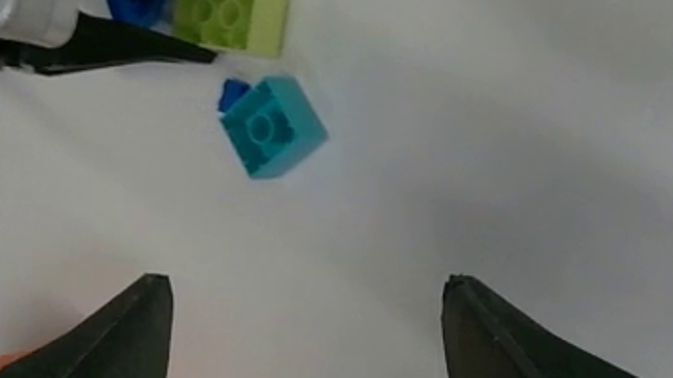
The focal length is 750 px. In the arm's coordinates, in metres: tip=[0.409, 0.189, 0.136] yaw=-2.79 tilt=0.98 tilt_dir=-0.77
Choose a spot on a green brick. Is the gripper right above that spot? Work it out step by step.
Green brick: pixel (223, 12)
Going straight down, the gripper lands at: (530, 235)
Error right in the image ≈ -0.125 m
Error up in the image ≈ 0.092 m
Image right, in the arm's axes = (cos(yaw), sin(yaw)) = (cos(-2.79), sin(-2.79)) = (-0.939, -0.344)
Image up, in the arm's axes = (-sin(yaw), cos(yaw)) = (0.344, -0.939)
Move = error right × image right + error up × image up = -0.125 × (-0.939, -0.344) + 0.092 × (0.344, -0.939) = (0.149, -0.043) m
Target = tip + move = (0.409, 0.189) + (0.149, -0.043) = (0.558, 0.146) m
Length of the move = √(0.149² + (-0.043)²) = 0.155 m
Lined up (within 0.02 m)? 0.155 ≥ 0.02, so no
